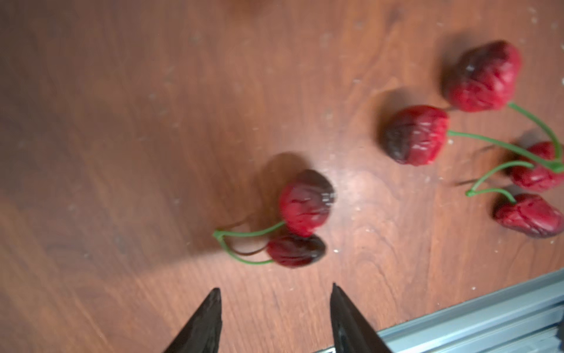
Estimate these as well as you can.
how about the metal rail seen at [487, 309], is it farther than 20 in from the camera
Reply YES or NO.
NO
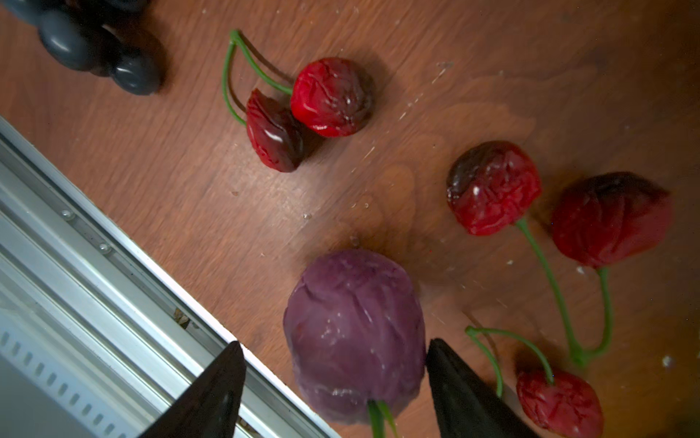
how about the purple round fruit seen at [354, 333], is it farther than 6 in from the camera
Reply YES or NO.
NO
